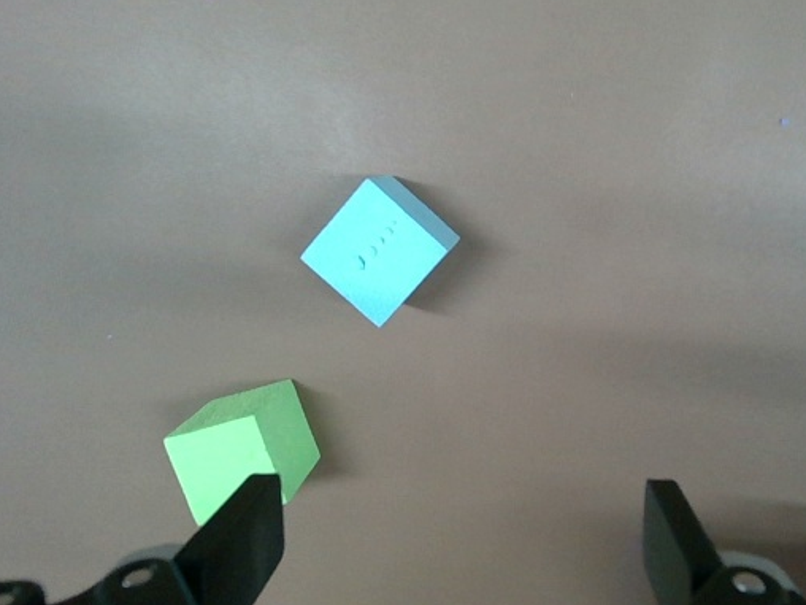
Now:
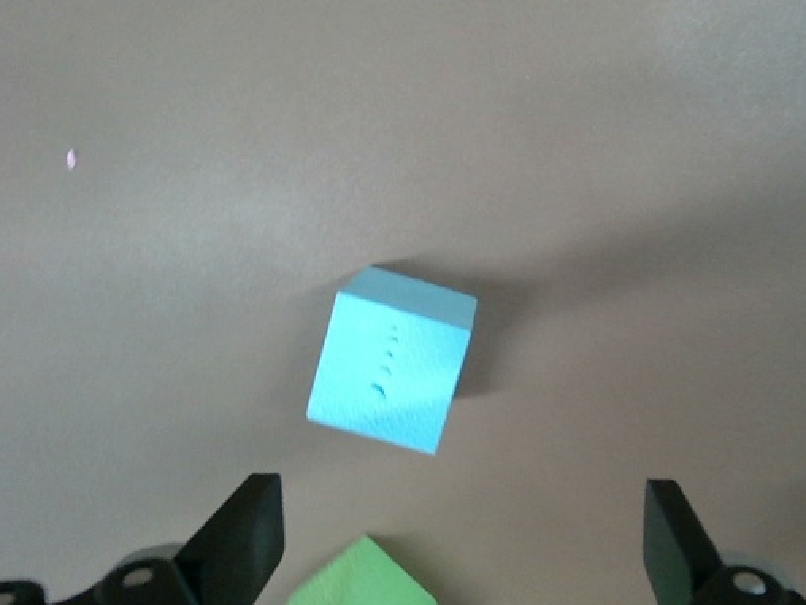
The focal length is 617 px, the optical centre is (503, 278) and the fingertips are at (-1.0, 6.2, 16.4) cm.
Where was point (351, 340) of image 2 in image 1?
[359, 216]
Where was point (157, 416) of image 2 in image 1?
[177, 214]
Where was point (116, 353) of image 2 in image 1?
[169, 151]
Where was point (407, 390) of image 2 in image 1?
[382, 272]
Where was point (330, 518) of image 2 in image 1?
[269, 355]
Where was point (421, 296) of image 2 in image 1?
[422, 212]
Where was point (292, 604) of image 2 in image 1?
[212, 404]
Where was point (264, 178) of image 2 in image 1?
[346, 75]
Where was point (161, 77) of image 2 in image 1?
out of view
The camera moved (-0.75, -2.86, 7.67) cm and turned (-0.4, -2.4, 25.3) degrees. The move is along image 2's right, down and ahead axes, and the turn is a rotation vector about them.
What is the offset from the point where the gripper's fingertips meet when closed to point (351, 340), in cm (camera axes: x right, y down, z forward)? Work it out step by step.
Match in image 1: (359, 216)
Lens distortion: small
Corrected for the turn = (359, 216) rotated by (0.4, 2.4, -25.3) degrees = (372, 274)
Parallax in y = 274 - 340 = -66 px
Pixels from centre = 274 - 278 = -4 px
Depth = (focal length * move down - pixels from centre * move ahead) / parallax = (617 * (-2.86) - (-4) * 7.67) / (-66) = (-1764.62 - (-30.68)) / (-66) = -1733.94 / (-66) = 26.3 cm
Right of the camera = (x - centre x) * depth / focal length = (351 - 503) * 26.3 / 617 = -6.5 cm
Down from the camera = (y - centre y) * depth / focal length = (340 - 278) * 26.3 / 617 = 2.6 cm
From the fingertips = (right, down, depth) - fingertips = (-6.5, 2.6, 26.3) - (-1.0, 6.2, 16.4) = (-5.5, -3.6, 9.9) cm
If I closed now, would that point be between the fingertips? no
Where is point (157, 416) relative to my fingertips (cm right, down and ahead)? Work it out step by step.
Match in image 1: (177, 214)
Lens distortion: small
Corrected for the turn = (177, 214) rotated by (0.4, 2.4, -25.3) degrees = (212, 348)
Parallax in y = 348 - 416 = -68 px
Pixels from centre = 348 - 278 = 70 px
Depth = (focal length * move down - pixels from centre * move ahead) / parallax = (617 * (-2.86) - 70 * 7.67) / (-68) = (-1764.62 - 536.9) / (-68) = -2301.52 / (-68) = 33.8 cm
Right of the camera ≈ -19.1 cm
Down from the camera ≈ 7.7 cm
From the fingertips = (right, down, depth) - fingertips = (-19.1, 7.7, 33.8) - (-1.0, 6.2, 16.4) = (-18.1, 1.5, 17.4) cm
If I closed now, would that point be between the fingertips? no
